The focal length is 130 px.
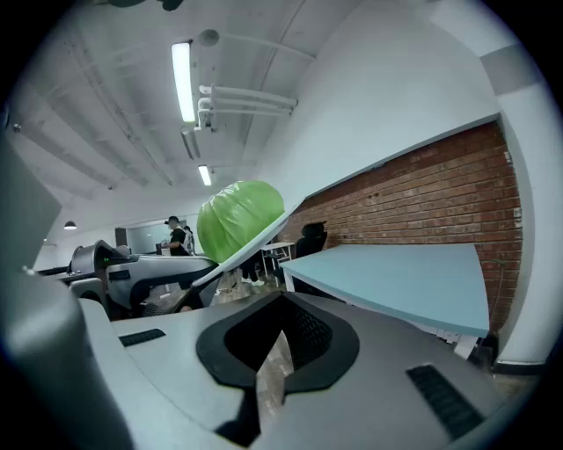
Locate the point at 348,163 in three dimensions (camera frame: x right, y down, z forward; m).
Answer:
(0.570, -0.545, 1.023)

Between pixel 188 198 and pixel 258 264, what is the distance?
3.469 meters

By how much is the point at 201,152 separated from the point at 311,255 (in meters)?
2.653

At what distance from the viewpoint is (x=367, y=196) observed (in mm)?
1048

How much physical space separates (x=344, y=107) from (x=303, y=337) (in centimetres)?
149.5

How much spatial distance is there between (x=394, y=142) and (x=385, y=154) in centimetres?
10.1

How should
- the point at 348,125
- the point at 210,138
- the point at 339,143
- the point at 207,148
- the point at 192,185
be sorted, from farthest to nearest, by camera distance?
the point at 192,185
the point at 207,148
the point at 210,138
the point at 339,143
the point at 348,125

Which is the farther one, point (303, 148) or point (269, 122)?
point (269, 122)

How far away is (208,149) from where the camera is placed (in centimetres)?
210.8

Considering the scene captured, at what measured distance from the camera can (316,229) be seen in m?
1.326

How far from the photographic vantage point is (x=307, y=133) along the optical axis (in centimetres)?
141.8

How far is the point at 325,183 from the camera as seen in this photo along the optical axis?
1.337 metres

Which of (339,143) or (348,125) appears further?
(339,143)

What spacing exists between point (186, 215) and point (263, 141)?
3.581 m

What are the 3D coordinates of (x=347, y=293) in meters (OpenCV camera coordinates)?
(0.250, 0.269, 0.457)

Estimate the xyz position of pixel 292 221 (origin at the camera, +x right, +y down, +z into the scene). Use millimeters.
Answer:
(171, -82, 2415)

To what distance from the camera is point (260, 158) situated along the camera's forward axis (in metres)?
3.123

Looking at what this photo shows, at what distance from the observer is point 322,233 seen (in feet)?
4.521

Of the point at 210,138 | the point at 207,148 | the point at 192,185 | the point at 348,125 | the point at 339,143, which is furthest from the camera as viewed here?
the point at 192,185

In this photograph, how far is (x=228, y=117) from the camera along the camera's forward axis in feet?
6.014

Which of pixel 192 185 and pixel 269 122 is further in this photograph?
pixel 192 185

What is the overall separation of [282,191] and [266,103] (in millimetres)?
1386

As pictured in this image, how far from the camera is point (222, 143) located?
2.060m
